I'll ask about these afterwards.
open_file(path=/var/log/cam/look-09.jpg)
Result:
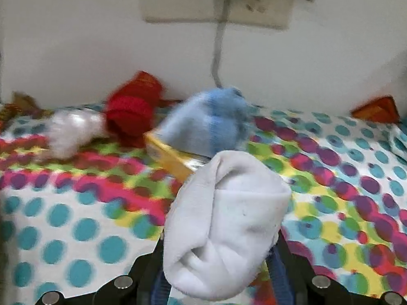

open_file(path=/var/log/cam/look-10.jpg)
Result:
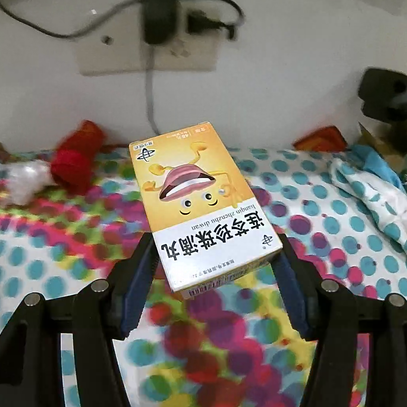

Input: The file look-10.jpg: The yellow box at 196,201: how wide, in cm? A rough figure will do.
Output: 5 cm
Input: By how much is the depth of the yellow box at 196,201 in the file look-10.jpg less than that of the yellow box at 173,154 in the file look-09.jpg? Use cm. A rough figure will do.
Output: 11 cm
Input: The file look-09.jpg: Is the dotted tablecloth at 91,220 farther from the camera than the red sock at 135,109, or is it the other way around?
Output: the red sock
